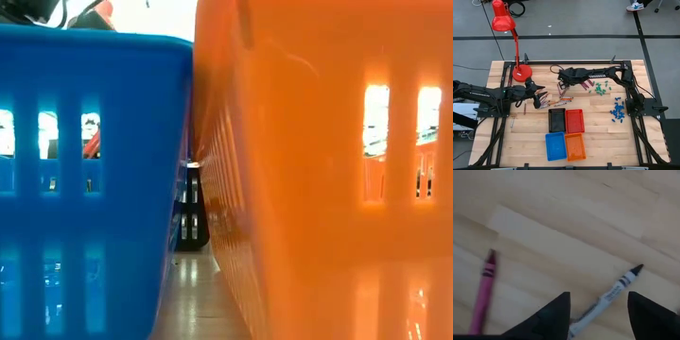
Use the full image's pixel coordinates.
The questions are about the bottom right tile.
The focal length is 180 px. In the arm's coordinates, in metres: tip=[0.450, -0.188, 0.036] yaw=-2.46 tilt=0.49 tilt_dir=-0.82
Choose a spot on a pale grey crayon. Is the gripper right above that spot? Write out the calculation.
Pale grey crayon: at (605, 300)
Spot straight below the gripper: (598, 295)
Offset right in the picture ≈ 0.005 m
Offset up in the picture ≈ -0.004 m
Picture right, in the arm's axes = (cos(yaw), sin(yaw)) = (cos(-2.46), sin(-2.46)) = (-0.777, -0.630)
Picture up, in the arm's axes = (-sin(yaw), cos(yaw)) = (0.630, -0.777)
Move = offset right × picture right + offset up × picture up = 0.005 × (-0.777, -0.630) + (-0.004) × (0.630, -0.777) = (-0.006, 0.000) m
New position = tip + move = (0.450, -0.188) + (-0.006, 0.000) = (0.444, -0.188) m
Length of the move = √((-0.006)² + 0.000²) = 0.006 m
Lined up (within 0.02 m)? 0.006 < 0.02, so yes
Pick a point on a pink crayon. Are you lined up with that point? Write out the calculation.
Pink crayon: at (482, 294)
Spot straight below the gripper: (598, 295)
Offset right in the picture ≈ -0.096 m
Offset up in the picture ≈ 0.001 m
Picture right, in the arm's axes = (cos(yaw), sin(yaw)) = (cos(-2.46), sin(-2.46)) = (-0.777, -0.630)
Picture up, in the arm's axes = (-sin(yaw), cos(yaw)) = (0.630, -0.777)
Move = offset right × picture right + offset up × picture up = -0.096 × (-0.777, -0.630) + 0.001 × (0.630, -0.777) = (0.075, 0.060) m
New position = tip + move = (0.450, -0.188) + (0.075, 0.060) = (0.525, -0.128) m
Length of the move = √(0.075² + 0.060²) = 0.096 m
Lined up (within 0.02 m)? 0.096 ≥ 0.02, so no
